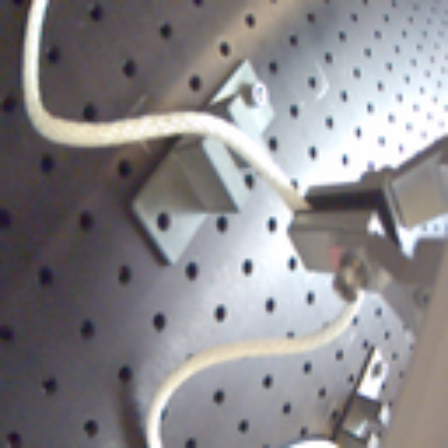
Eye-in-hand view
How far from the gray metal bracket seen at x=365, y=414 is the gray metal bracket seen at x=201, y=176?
~20 centimeters
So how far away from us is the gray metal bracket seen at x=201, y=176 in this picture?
~16 centimeters
